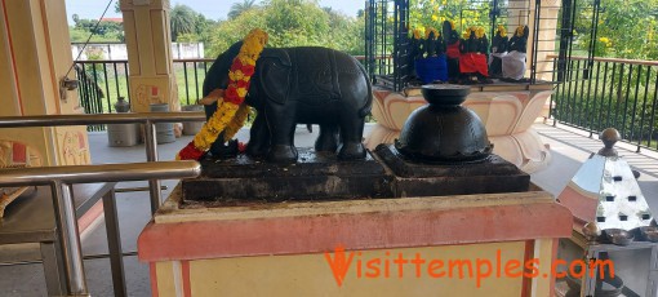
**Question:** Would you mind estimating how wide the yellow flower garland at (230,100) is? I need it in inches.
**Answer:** 4.3 in.

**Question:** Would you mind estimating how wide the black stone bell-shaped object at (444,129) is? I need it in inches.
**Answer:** 13.0 in.

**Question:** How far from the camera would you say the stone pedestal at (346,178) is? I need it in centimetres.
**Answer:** 261.6 cm.

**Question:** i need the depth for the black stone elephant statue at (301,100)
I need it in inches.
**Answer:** 104.9 in.

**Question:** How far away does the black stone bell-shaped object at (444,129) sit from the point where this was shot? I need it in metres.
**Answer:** 2.655 m.

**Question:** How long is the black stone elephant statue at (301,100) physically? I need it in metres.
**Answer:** 0.667 m.

